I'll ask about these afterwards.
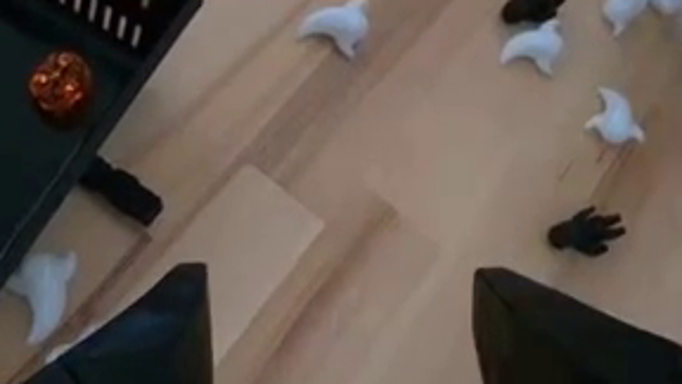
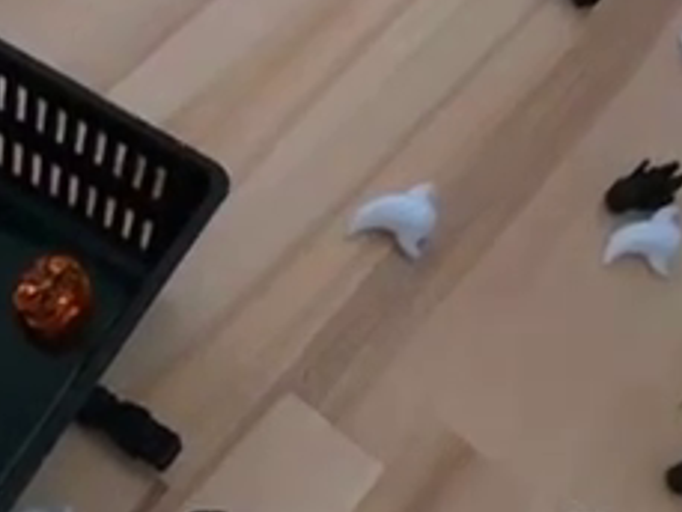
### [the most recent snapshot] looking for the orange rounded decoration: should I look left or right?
left

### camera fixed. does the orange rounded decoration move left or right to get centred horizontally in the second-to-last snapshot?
right

